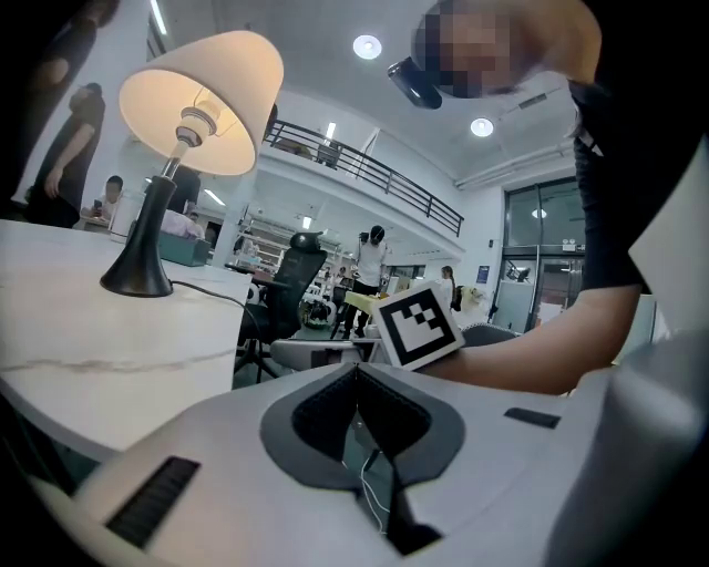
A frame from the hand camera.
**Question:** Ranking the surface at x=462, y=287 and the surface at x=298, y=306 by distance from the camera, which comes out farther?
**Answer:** the surface at x=462, y=287

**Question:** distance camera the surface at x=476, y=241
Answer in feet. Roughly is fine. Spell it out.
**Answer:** thirteen feet

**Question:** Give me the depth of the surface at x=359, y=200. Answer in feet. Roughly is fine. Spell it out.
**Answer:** ten feet

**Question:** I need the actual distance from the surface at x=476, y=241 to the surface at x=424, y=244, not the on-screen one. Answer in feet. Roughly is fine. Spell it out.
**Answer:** five feet

